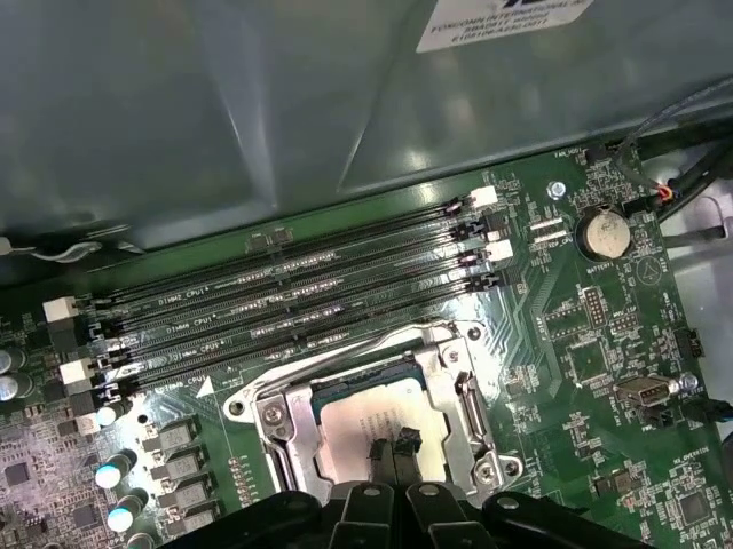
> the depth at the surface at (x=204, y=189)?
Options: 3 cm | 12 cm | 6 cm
12 cm
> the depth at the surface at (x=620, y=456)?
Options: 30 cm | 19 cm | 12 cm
19 cm
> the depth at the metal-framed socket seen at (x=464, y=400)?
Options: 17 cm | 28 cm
17 cm
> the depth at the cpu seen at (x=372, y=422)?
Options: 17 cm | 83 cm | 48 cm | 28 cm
17 cm
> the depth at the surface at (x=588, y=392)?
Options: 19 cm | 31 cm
19 cm
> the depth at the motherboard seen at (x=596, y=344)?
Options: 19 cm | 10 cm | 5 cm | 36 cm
19 cm
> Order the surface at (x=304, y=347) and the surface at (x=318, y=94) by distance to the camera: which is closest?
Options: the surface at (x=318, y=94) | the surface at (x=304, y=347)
the surface at (x=318, y=94)
